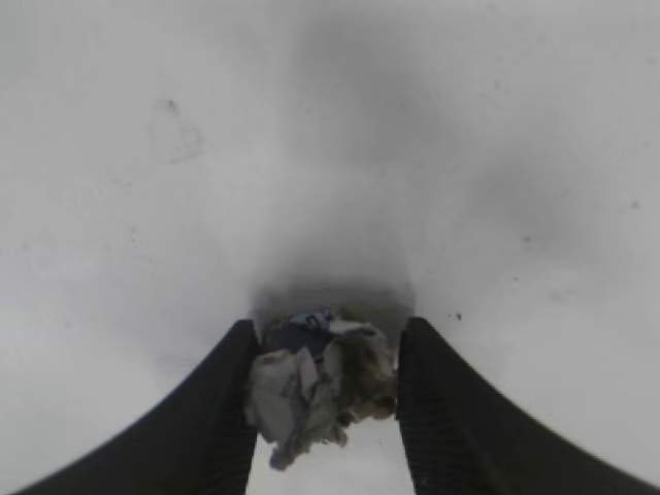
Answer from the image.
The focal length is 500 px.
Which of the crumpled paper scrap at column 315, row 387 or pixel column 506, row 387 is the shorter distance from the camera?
That's the crumpled paper scrap at column 315, row 387.
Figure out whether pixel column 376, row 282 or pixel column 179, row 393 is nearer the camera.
The closer one is pixel column 179, row 393.
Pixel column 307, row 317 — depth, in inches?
Estimated at 4.6 inches.
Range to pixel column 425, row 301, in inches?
Around 4.8 inches.
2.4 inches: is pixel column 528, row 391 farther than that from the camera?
Yes
